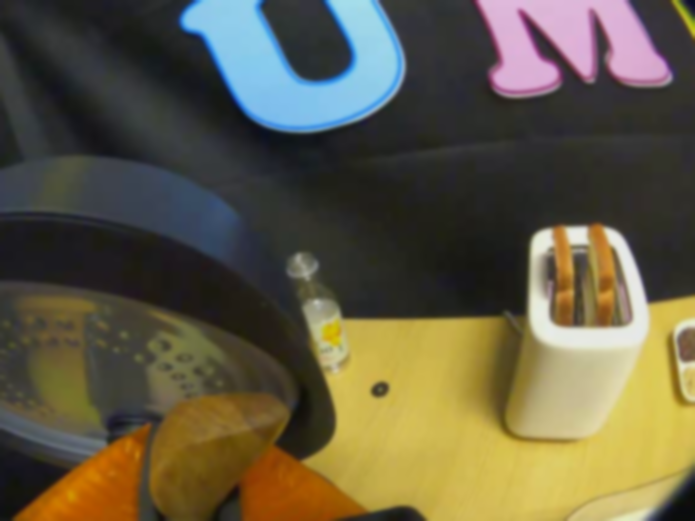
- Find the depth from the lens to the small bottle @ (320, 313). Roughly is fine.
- 50 cm.
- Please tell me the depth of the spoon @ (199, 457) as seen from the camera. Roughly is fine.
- 8 cm.
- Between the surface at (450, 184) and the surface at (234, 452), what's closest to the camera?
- The surface at (234, 452).
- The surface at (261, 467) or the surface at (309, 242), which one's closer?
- The surface at (261, 467).
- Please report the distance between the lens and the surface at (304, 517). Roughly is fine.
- 8 cm.
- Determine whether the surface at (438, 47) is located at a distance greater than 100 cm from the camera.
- No.
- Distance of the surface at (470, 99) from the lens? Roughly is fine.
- 49 cm.
